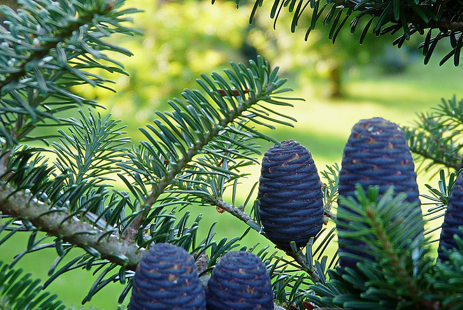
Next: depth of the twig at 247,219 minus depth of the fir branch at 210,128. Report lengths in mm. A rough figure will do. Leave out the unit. 105
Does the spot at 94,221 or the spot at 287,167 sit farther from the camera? spot at 287,167
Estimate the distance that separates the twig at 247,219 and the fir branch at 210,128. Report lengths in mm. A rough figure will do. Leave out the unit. 125
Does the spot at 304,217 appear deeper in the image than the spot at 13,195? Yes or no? Yes
